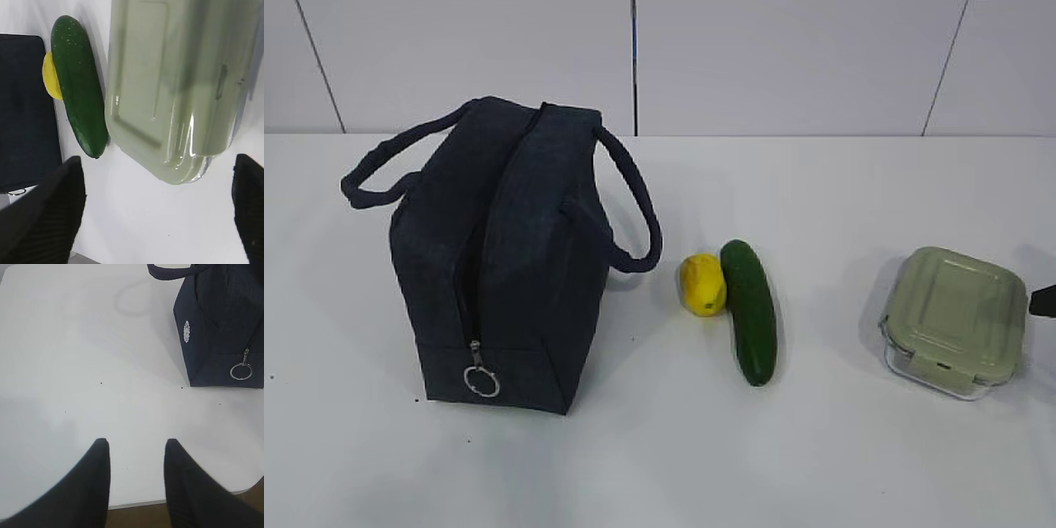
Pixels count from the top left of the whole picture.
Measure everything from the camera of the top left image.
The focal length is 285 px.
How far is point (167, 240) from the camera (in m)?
0.279
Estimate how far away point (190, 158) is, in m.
0.161
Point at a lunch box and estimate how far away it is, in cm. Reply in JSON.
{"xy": [175, 78], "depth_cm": 15.6}
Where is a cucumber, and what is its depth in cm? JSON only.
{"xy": [78, 92], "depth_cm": 31.9}
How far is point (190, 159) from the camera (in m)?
0.161
